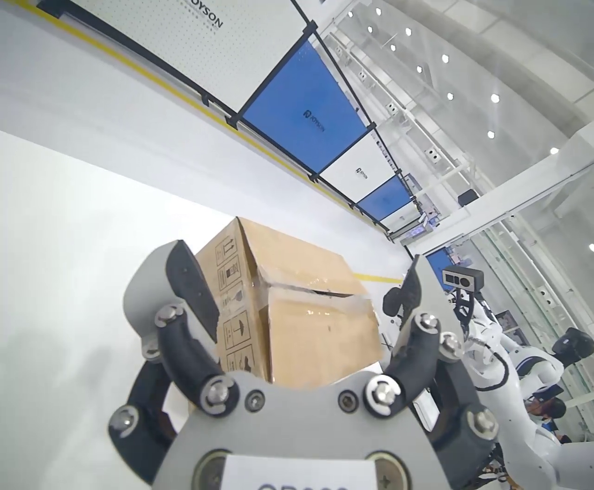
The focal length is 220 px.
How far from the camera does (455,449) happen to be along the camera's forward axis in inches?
2.18

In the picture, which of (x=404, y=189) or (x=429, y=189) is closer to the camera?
(x=404, y=189)

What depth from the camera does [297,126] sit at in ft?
8.449

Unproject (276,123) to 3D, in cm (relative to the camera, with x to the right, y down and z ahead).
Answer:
(-28.9, -137.1, 246.0)

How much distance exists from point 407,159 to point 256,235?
252.49 inches

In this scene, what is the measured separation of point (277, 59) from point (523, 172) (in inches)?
225.14

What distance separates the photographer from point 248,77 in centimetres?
198.7

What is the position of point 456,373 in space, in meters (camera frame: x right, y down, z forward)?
(0.053, 0.044, 0.073)

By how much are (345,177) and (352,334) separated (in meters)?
3.495

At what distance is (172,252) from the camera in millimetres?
91

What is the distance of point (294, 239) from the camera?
1.349 ft

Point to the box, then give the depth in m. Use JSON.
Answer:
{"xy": [298, 319], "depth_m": 0.295}

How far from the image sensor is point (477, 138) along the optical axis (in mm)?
5290

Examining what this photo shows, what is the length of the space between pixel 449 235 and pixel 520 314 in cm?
276.0

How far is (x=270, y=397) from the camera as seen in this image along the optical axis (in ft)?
0.198

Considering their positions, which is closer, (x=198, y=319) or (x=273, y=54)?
(x=198, y=319)

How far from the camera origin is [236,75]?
1941 millimetres

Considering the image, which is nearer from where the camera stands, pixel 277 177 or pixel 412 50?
pixel 277 177
